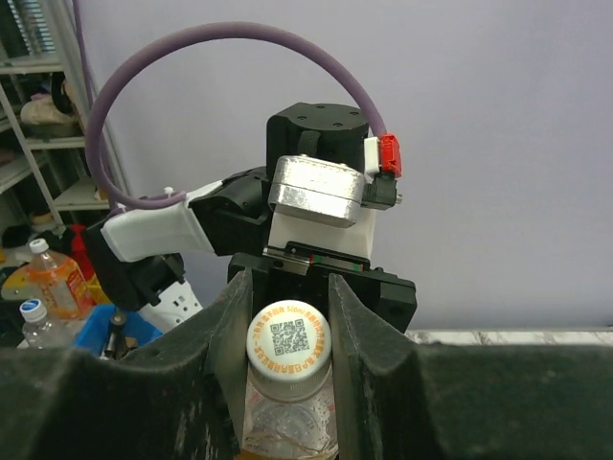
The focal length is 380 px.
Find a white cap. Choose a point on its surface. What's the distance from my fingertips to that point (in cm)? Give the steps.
Where the fingertips would meet: at (294, 282), depth ≈ 14.9 cm
White cap: at (288, 335), depth ≈ 11.2 cm
Forward = object depth - fingertip depth = 11.2 - 14.9 = -3.7 cm
Right of the fingertips ≈ 0.0 cm
Down from the fingertips ≈ 1.1 cm
Total distance = √(forward² + right² + down²) = √((-3.7)² + 0.0² + 1.1²) = 3.9 cm
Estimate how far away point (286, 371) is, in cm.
10.5
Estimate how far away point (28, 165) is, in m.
2.138
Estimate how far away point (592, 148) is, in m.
0.616
